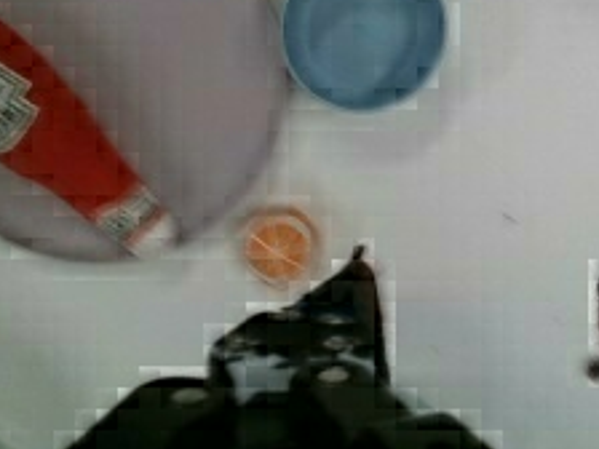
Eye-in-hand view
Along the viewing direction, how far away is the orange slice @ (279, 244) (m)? Roughly 0.590 m from the viewpoint.
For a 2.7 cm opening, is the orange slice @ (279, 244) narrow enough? Nope
